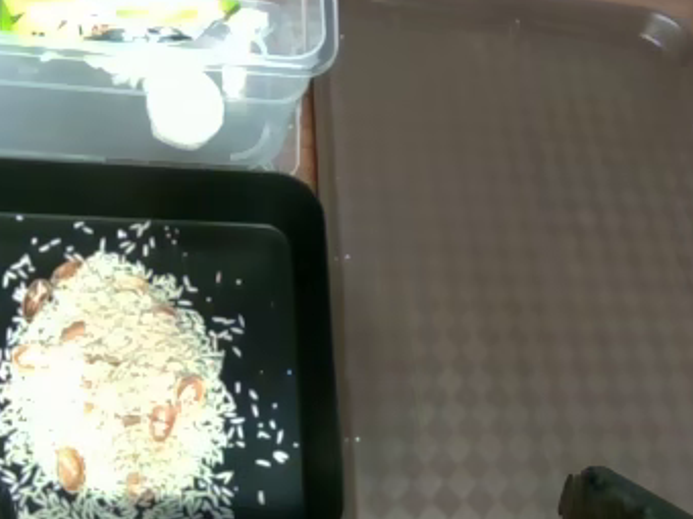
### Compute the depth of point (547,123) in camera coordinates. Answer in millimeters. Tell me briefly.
Estimated at 459 mm.

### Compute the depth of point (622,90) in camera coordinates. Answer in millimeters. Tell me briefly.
Estimated at 489 mm.

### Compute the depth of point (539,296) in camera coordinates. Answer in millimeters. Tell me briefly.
Estimated at 399 mm.

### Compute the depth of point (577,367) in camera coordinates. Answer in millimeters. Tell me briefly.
Estimated at 385 mm.

